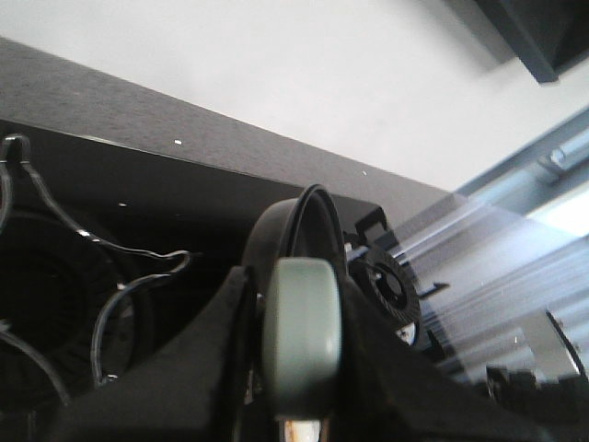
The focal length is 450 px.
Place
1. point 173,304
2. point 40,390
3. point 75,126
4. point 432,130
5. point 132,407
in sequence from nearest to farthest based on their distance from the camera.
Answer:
1. point 132,407
2. point 40,390
3. point 173,304
4. point 75,126
5. point 432,130

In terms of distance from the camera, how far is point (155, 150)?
486mm

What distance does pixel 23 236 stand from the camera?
11.45 inches

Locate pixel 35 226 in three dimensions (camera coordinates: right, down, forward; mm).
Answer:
(-171, 17, 300)

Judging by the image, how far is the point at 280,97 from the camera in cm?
60.7

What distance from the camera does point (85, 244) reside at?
325mm

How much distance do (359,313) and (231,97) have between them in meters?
0.51

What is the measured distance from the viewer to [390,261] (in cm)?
64.4

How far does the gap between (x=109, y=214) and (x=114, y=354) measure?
13.4cm

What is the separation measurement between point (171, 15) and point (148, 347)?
0.31 m

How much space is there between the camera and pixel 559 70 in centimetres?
64.2

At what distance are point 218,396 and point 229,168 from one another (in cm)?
51.1

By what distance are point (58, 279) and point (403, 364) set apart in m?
0.28

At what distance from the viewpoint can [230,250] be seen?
474mm

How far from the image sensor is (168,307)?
1.226ft

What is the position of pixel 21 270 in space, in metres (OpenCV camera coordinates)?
(-0.168, 0.043, 0.280)

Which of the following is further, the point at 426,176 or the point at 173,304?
the point at 426,176

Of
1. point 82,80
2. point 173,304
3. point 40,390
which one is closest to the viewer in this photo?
point 40,390

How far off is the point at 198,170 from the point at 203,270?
0.14 meters

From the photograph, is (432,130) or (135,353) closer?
(135,353)

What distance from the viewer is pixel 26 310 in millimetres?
271

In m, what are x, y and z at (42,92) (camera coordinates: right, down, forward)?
(-0.233, -0.100, 0.420)

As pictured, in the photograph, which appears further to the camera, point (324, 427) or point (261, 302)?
point (261, 302)
